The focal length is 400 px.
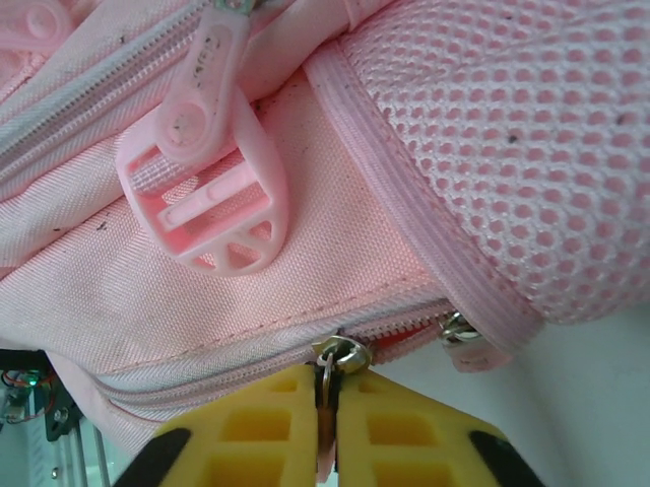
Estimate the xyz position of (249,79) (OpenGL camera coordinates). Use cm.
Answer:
(-1.8, 4.0, -9.6)

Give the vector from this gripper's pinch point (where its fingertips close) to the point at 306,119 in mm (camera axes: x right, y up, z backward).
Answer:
(-5, 64, -3)

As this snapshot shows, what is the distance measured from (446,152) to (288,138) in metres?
0.038

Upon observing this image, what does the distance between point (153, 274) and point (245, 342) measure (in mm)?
33

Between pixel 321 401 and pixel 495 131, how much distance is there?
66 millimetres

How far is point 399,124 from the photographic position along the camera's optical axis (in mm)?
93

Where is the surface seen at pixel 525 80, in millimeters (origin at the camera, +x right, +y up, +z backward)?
(42, 34, -82)

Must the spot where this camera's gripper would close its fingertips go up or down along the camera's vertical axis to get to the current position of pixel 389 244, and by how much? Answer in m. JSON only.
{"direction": "up", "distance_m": 0.034}

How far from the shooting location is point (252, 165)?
8.7cm

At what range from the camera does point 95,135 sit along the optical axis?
4.01 inches

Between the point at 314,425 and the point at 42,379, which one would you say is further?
the point at 42,379

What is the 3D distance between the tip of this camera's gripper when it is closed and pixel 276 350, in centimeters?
1.5

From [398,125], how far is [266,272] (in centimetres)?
4.7

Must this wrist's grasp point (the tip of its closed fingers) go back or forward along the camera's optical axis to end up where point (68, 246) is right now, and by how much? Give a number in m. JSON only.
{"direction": "forward", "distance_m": 0.022}

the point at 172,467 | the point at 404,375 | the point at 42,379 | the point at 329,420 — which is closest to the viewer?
the point at 172,467

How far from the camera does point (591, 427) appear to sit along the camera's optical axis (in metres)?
0.166

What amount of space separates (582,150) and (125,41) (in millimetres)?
101

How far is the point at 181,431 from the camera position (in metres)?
0.062

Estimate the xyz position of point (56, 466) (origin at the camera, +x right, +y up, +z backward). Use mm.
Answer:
(-255, -213, -377)

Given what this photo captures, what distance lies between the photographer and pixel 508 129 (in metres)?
0.083

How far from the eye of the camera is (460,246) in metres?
0.082

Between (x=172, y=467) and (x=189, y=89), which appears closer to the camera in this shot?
(x=172, y=467)

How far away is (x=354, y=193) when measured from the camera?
3.56 inches

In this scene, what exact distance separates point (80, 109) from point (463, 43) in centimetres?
9.3

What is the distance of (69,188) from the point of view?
0.348ft

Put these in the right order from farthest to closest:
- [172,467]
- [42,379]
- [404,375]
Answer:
[42,379]
[404,375]
[172,467]
